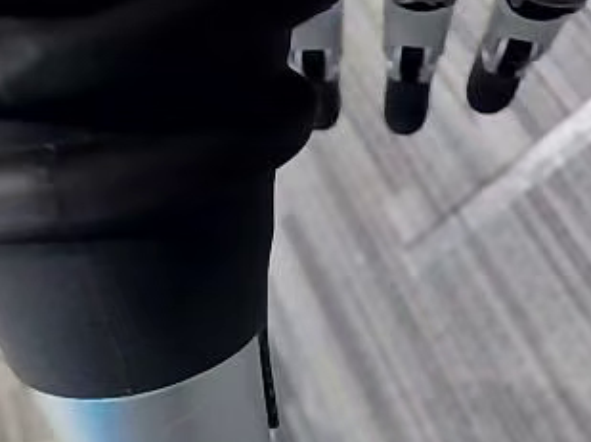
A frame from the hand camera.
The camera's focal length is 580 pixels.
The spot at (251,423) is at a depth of 0.076 m.
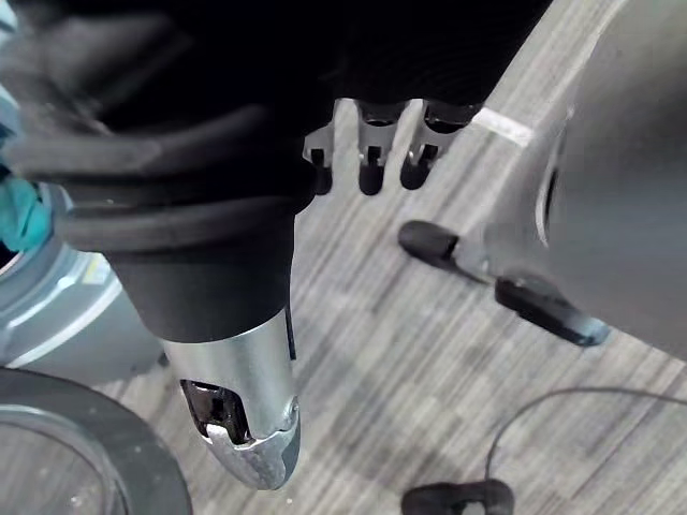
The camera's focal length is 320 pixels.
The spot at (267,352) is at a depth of 0.074 m.
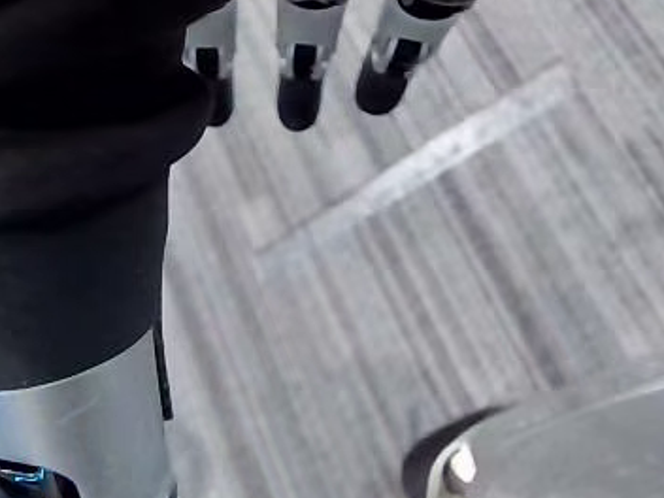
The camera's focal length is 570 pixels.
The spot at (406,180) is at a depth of 0.549 m.
